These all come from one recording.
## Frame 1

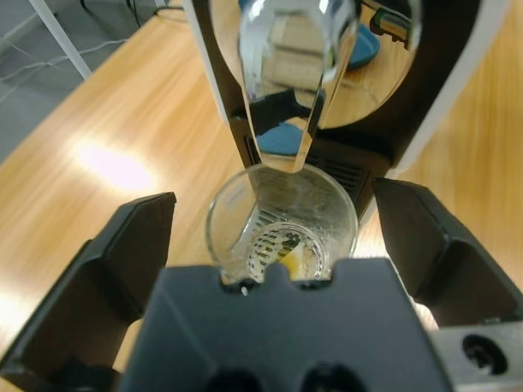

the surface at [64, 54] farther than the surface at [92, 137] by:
1.534m.
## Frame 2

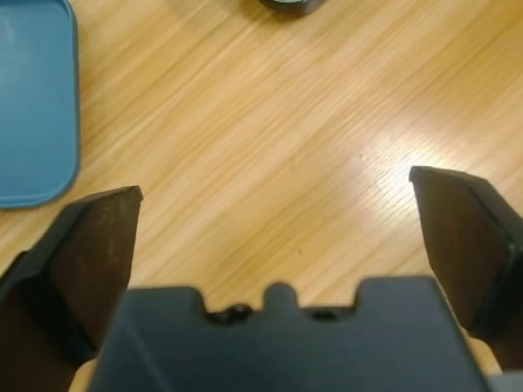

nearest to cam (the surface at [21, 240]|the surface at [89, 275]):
The surface at [89, 275].
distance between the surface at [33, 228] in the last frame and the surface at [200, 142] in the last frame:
0.140m.
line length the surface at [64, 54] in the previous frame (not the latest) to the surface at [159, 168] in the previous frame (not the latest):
2.238m.
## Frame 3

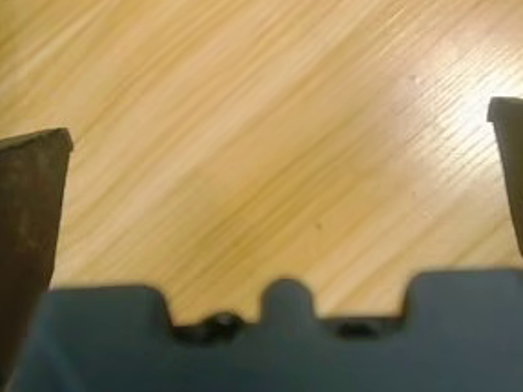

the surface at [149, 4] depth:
0.259m.
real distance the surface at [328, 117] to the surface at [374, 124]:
0.022m.
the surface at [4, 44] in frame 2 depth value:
0.276m.
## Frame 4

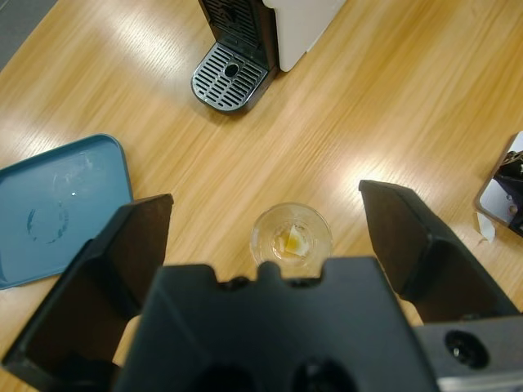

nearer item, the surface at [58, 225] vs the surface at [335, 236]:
The surface at [335, 236].
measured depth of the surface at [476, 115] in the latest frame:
0.283m.
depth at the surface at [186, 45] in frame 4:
0.341m.
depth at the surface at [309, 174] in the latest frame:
0.296m.
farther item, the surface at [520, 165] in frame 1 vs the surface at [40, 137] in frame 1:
The surface at [40, 137] in frame 1.
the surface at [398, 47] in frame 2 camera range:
0.266m.
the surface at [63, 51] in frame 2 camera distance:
0.274m.
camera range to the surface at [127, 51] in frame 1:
0.403m.
